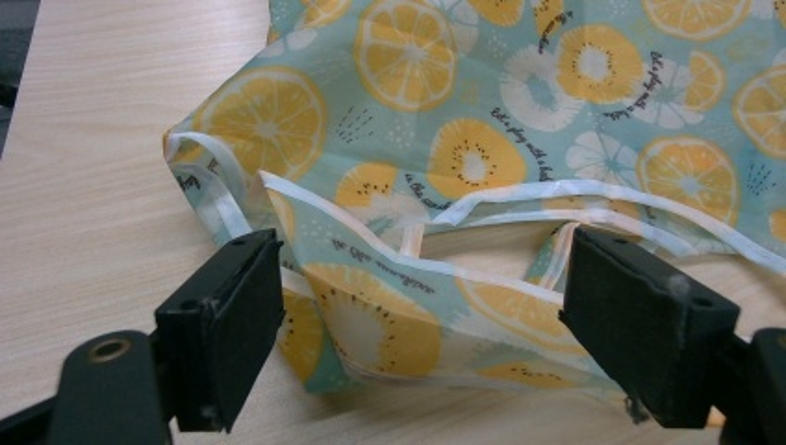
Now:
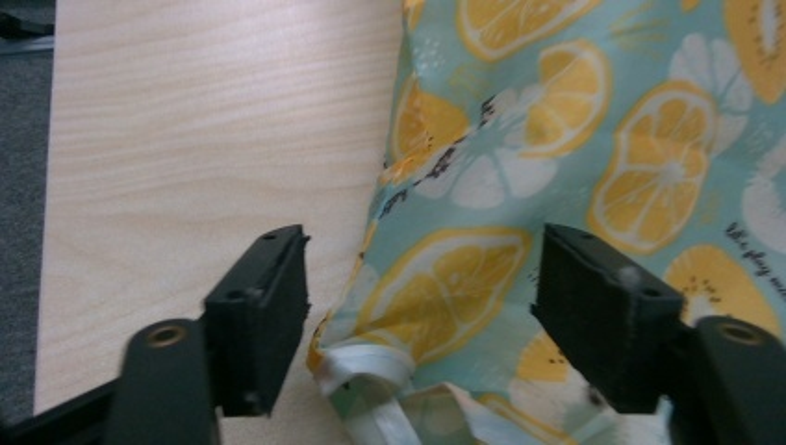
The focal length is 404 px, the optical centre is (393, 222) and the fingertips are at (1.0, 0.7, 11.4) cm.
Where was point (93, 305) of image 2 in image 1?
[36, 169]
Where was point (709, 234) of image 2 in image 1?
[475, 112]
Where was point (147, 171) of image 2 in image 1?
[89, 100]
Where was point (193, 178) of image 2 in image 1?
[123, 104]
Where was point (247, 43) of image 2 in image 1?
[176, 32]
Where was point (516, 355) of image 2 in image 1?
[333, 189]
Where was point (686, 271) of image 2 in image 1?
[459, 135]
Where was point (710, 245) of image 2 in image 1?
[478, 120]
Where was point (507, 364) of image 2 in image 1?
[327, 196]
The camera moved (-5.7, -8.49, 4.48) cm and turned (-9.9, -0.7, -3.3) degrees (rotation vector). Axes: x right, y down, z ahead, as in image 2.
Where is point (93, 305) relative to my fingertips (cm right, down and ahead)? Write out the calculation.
Same point in image 1: (36, 169)
Lens distortion: small
Without the rotation = (36, 169) rotated by (9.9, 0.7, 3.3) degrees = (35, 75)
Disparity in y = 75 - 305 = -230 px
Pixels from centre = 75 - 222 = -147 px
Depth = (focal length × move down - pixels from centre × move ahead) / disparity = (404 × (-8.49) - (-147) × 4.48) / (-230) = (-3429.96 - (-658.56)) / (-230) = -2771.4 / (-230) = 12.0 cm
Right of the camera = (x - centre x) × depth / focal length = (93 - 393) × 12.0 / 404 = -8.9 cm
Down from the camera = (y - centre y) × depth / focal length = (305 - 222) × 12.0 / 404 = 2.5 cm
Offset = (right, down, depth) - fingertips = (-8.9, 2.5, 12.0) - (1.0, 0.7, 11.4) = (-9.9, 1.8, 0.6) cm
Is that point where the fingertips would close? no
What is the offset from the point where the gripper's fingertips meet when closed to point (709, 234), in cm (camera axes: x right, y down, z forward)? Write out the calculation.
Same point in image 1: (475, 112)
Lens distortion: small
Without the rotation = (475, 112) rotated by (9.9, 0.7, 3.3) degrees = (494, 38)
Disparity in x = 494 - 709 = -215 px
Pixels from centre = 494 - 393 = 101 px
Depth = (focal length × move right - pixels from centre × move ahead) / disparity = (404 × (-5.7) - 101 × 4.48) / (-215) = (-2302.8 - 452.48) / (-215) = -2755.28 / (-215) = 12.8 cm
Right of the camera = (x - centre x) × depth / focal length = (709 - 393) × 12.8 / 404 = 10.0 cm
Down from the camera = (y - centre y) × depth / focal length = (234 - 222) × 12.8 / 404 = 0.4 cm
Offset = (right, down, depth) - fingertips = (10.0, 0.4, 12.8) - (1.0, 0.7, 11.4) = (9.0, -0.3, 1.4) cm
Is that point where the fingertips would close? no
